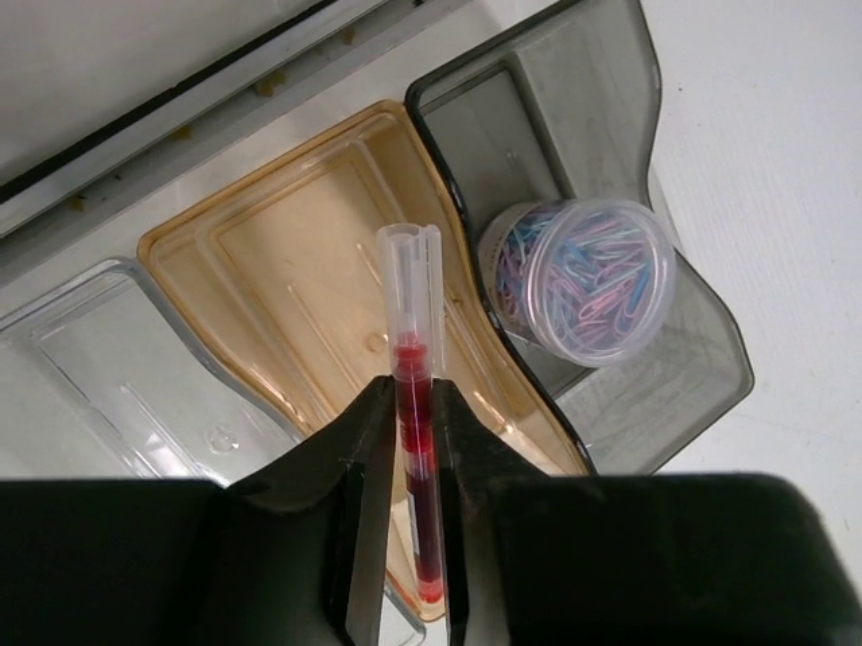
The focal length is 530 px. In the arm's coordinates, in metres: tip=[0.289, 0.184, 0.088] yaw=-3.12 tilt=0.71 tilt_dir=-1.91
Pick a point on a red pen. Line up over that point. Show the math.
Red pen: at (411, 259)
Where the gripper would land: (414, 387)
Gap right in the picture ≈ -0.003 m
Gap up in the picture ≈ 0.038 m
Picture right, in the arm's axes = (cos(yaw), sin(yaw)) = (cos(-3.12), sin(-3.12)) = (-1.000, -0.022)
Picture up, in the arm's axes = (-sin(yaw), cos(yaw)) = (0.022, -1.000)
Move = gap right × picture right + gap up × picture up = -0.003 × (-1.000, -0.022) + 0.038 × (0.022, -1.000) = (0.004, -0.038) m
New position = tip + move = (0.289, 0.184) + (0.004, -0.038) = (0.293, 0.146) m
Distance to move = √(0.004² + (-0.038)²) = 0.038 m
Already lined up (within 0.02 m)? 0.038 ≥ 0.02, so no
